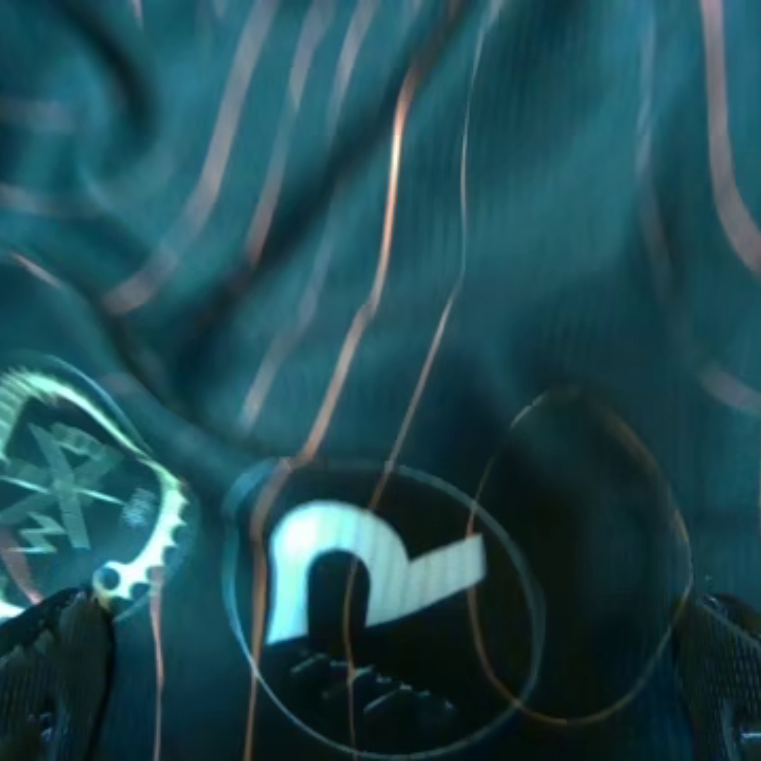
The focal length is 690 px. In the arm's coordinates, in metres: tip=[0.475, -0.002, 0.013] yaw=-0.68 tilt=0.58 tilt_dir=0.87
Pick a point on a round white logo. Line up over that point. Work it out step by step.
Round white logo: at (354, 592)
Where the gripper would land: (389, 610)
Offset right in the image ≈ -0.005 m
Offset up in the image ≈ 0.002 m
Image right, in the arm's axes = (cos(yaw), sin(yaw)) = (cos(-0.68), sin(-0.68)) = (0.778, -0.629)
Image up, in the arm's axes = (-sin(yaw), cos(yaw)) = (0.629, 0.778)
Move = offset right * image right + offset up * image up = -0.005 * (0.778, -0.629) + 0.002 * (0.629, 0.778) = (-0.003, 0.005) m
New position = tip + move = (0.475, -0.002) + (-0.003, 0.005) = (0.472, 0.003) m
Distance to move = sqrt((-0.003)^2 + 0.005^2) = 0.006 m
Lined up before moving (within 0.02 m)? 0.006 < 0.02, so yes
